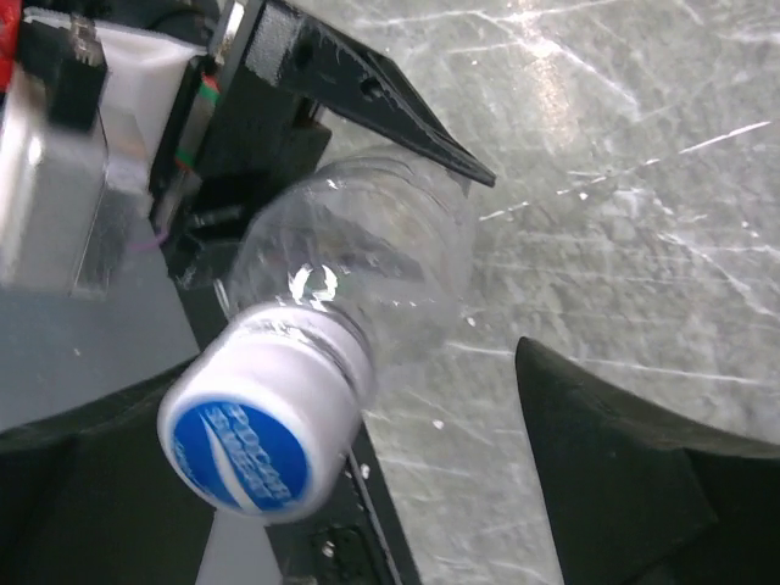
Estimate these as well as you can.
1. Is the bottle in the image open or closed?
Closed, with its cap on
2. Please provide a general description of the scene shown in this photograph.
A clear plastic bottle with a white and blue top is positioned beside a black mechanical device that appears to be another gripper. The surface beneath is grey and heavily scratched. Two dark, blurred gripper fingers intrude from the lower left and lower right of the view.
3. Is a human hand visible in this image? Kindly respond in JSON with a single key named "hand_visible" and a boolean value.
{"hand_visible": false}
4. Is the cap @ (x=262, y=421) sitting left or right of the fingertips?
Left, no doubt.
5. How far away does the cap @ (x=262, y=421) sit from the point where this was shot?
7.7 cm.
